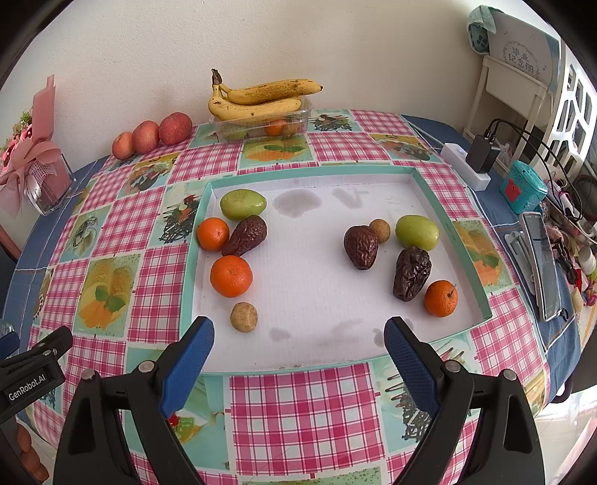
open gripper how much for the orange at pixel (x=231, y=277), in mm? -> 37
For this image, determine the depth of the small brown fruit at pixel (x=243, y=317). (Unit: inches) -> 7.2
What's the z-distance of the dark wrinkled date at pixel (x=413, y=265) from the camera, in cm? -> 19.4
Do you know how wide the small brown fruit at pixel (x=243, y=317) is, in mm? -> 23
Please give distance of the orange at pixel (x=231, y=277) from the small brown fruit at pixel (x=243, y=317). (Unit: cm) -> 3.6
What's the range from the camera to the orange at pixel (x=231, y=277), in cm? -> 19.1
